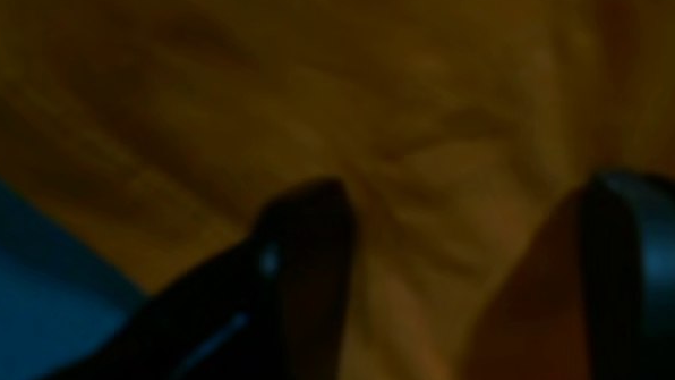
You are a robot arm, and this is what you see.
Relative to the camera, the shirt at 389,126 sits at a depth of 12 cm.
Along the camera's viewing axis, the spot at pixel 348,137 is 12 cm out.
In the comparison between the spot at pixel 521,192 and the spot at pixel 647,284, the closer to the camera is the spot at pixel 647,284.
The distance from the camera to the spot at pixel 156,140 is 12 cm.
The spot at pixel 138,77 sits 12 cm from the camera.
Of the spot at pixel 652,205 and the spot at pixel 394,310, the one farther from the camera is the spot at pixel 394,310.
Straight-line distance, the spot at pixel 652,205 to the shirt at 389,126: 5 cm.
